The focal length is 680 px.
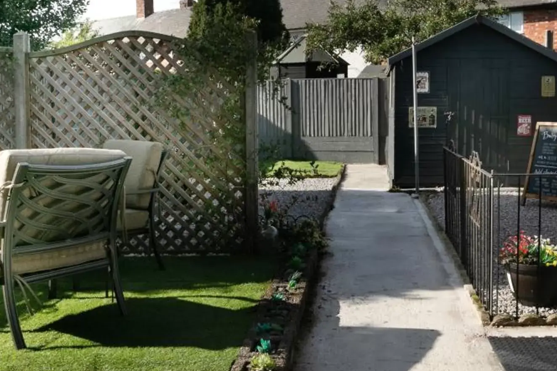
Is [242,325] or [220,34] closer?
[242,325]

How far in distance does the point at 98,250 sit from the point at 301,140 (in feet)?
38.8

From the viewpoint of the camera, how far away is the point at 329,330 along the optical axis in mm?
4174

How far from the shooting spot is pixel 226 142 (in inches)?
231

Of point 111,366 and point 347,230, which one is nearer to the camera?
point 111,366

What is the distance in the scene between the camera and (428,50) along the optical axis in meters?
10.6

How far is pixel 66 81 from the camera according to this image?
6.13 metres

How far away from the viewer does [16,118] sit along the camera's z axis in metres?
6.20

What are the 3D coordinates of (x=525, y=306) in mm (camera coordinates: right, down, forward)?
(1711, 838, 4622)

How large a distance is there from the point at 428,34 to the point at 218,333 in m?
17.5

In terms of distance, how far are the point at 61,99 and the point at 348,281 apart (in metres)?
3.00

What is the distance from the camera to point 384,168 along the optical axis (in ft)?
46.7

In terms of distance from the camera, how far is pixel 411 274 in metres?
5.44

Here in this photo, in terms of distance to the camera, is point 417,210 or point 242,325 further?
point 417,210

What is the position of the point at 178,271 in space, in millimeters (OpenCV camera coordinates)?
(-783, 680, 5543)

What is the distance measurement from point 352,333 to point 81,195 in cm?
176

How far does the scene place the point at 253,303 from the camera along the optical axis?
456 centimetres

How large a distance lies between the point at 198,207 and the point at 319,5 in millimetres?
26925

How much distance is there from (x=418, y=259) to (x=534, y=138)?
170 inches

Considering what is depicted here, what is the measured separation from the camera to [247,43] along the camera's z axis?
18.7 ft

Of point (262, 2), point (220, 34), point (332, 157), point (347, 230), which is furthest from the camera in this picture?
point (262, 2)

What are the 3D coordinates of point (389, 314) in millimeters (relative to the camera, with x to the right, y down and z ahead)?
(733, 839, 4437)

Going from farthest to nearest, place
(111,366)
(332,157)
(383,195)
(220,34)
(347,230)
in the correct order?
1. (332,157)
2. (383,195)
3. (347,230)
4. (220,34)
5. (111,366)
